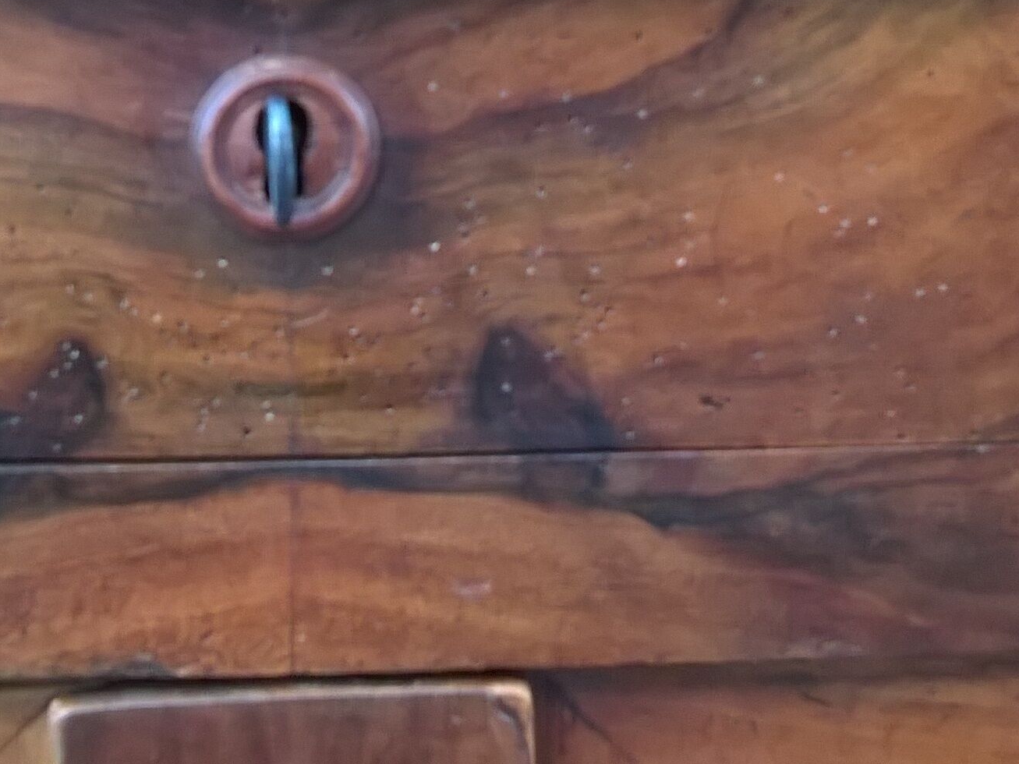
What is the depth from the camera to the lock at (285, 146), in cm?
34.3
